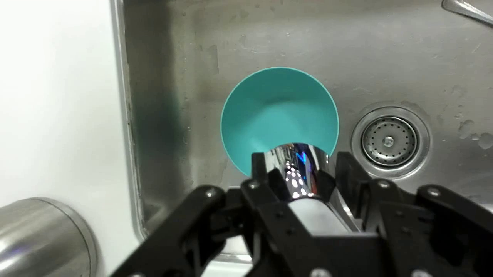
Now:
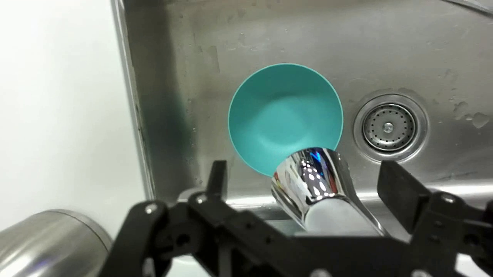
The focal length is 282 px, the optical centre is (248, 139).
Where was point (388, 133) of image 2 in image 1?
[388, 147]
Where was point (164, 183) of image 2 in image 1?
[151, 180]
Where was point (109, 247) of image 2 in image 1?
[89, 241]
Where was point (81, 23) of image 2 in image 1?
[79, 13]
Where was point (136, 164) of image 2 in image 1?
[122, 159]
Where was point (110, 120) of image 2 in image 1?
[100, 113]
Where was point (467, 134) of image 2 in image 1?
[471, 154]
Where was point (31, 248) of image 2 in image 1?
[8, 235]
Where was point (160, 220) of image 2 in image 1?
on the gripper
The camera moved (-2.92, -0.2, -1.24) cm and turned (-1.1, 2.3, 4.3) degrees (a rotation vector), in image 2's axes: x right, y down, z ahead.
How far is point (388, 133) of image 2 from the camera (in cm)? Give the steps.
In image 1: (388, 147)
Lens distortion: small
With the camera's turn undone = (388, 147) rotated by (1.1, -2.3, -4.3) degrees = (374, 132)
Parallax in x = 374 - 388 = -14 px
Pixels from centre = 374 - 248 = 126 px
Depth = (focal length × move right - pixels from centre × move ahead) / parallax = (282 × (-2.92) - 126 × (-1.24)) / (-14) = (-823.44 - (-156.24)) / (-14) = -667.2 / (-14) = 47.7 cm
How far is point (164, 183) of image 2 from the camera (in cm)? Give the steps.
In image 1: (151, 180)
Lens distortion: small
With the camera's turn undone = (151, 180) rotated by (1.1, -2.3, -4.3) degrees = (142, 183)
Parallax in x = 142 - 164 = -22 px
Pixels from centre = 142 - 248 = -106 px
Depth = (focal length × move right - pixels from centre × move ahead) / parallax = (282 × (-2.92) - (-106) × (-1.24)) / (-22) = (-823.44 - 131.44) / (-22) = -954.88 / (-22) = 43.4 cm
